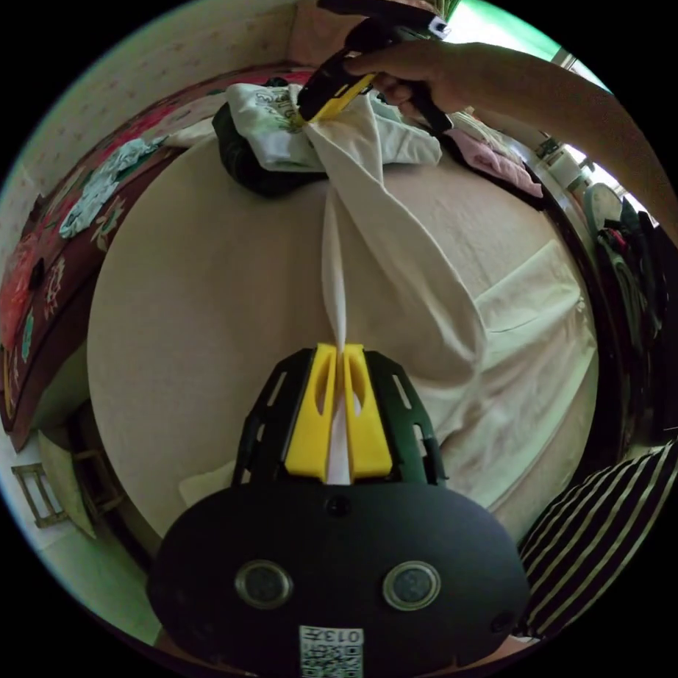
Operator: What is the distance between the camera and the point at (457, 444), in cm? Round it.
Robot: approx. 16 centimetres
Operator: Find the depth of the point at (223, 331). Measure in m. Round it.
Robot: approx. 0.17 metres
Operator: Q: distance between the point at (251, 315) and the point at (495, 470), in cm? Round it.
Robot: approx. 31 centimetres
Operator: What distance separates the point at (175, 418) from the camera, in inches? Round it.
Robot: approx. 6 inches
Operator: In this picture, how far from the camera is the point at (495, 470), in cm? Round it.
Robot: approx. 16 centimetres
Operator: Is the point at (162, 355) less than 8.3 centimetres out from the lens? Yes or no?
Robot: no
